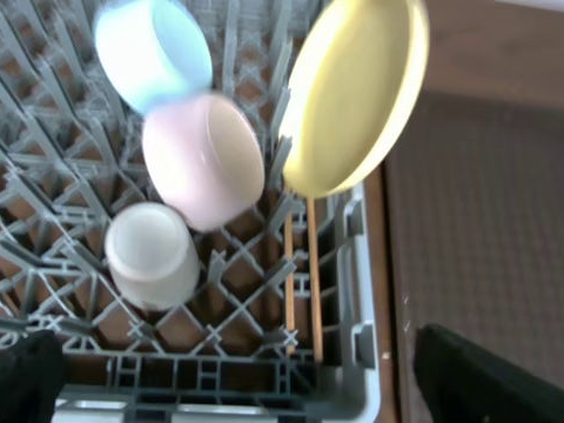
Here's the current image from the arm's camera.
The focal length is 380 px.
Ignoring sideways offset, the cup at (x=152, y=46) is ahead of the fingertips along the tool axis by 10.6 in.
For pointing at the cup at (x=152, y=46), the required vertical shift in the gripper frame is up.
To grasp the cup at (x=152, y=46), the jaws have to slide left.
